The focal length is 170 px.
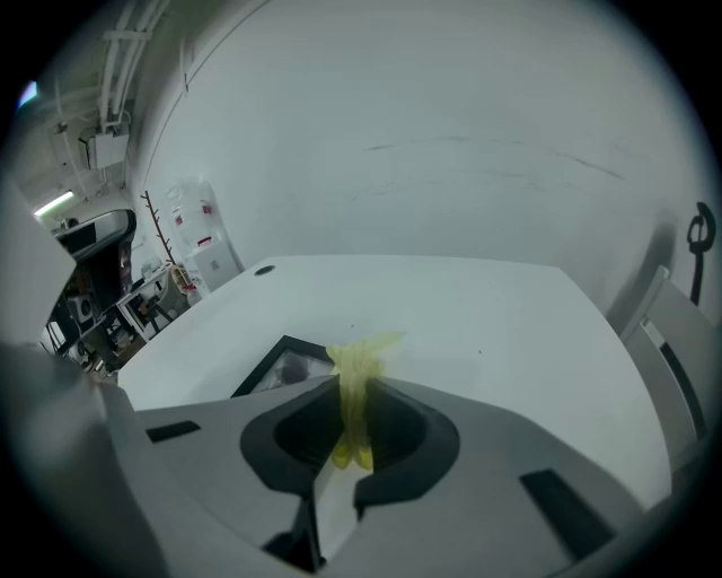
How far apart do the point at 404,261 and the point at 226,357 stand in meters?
0.40

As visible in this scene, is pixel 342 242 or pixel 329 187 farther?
pixel 342 242

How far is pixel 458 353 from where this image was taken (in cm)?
17.0

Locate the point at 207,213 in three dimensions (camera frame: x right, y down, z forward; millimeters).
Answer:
(-1071, -540, 911)

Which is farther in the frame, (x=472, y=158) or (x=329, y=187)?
(x=329, y=187)

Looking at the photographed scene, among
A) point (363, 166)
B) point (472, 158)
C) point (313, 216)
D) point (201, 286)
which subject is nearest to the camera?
point (472, 158)

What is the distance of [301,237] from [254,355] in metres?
0.72

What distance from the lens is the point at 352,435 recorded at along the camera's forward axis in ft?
0.32

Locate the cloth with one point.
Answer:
(358,379)

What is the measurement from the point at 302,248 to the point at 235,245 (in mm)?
652

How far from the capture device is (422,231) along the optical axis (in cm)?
60.7

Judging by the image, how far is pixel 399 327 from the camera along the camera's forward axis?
22.0 centimetres

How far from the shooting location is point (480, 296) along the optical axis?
0.802 ft

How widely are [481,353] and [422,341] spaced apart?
7.0 centimetres

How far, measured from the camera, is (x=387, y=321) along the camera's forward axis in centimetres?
23.5

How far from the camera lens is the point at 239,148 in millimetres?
644

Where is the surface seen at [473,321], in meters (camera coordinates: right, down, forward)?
(0.156, 0.042, 0.205)

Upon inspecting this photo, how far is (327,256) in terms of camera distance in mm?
497
